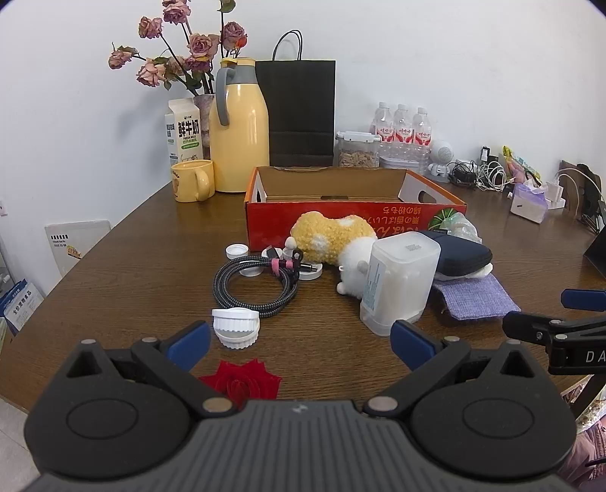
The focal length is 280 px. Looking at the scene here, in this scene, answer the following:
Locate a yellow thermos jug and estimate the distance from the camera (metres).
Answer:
(238,129), 0.552 metres

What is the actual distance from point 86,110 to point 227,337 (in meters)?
1.020

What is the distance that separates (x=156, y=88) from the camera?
698 millimetres

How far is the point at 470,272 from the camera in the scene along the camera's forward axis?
0.857ft

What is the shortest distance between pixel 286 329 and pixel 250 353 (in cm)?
4.3

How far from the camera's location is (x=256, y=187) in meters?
0.458

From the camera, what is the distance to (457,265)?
0.260 m

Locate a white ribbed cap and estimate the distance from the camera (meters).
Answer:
(235, 327), 0.227 meters

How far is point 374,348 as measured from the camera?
0.776 ft

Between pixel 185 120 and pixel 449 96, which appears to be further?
pixel 449 96

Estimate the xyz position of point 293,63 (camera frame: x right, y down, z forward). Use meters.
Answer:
(-0.019, -0.486, 0.610)

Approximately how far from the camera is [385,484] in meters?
0.035

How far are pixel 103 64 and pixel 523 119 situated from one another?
5.072 ft

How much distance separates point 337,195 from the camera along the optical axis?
1.934 feet

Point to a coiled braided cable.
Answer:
(255, 283)

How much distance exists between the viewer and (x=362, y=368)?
0.218 m

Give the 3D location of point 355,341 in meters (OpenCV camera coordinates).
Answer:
(0.049, 0.080, 0.244)

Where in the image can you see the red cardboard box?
(352,196)

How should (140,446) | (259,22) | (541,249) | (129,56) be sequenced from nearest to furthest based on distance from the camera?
(140,446) < (541,249) < (129,56) < (259,22)

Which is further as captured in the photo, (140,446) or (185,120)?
(185,120)

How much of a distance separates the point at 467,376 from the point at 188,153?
0.724 m

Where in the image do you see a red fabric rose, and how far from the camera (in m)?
(239,383), 0.180 m
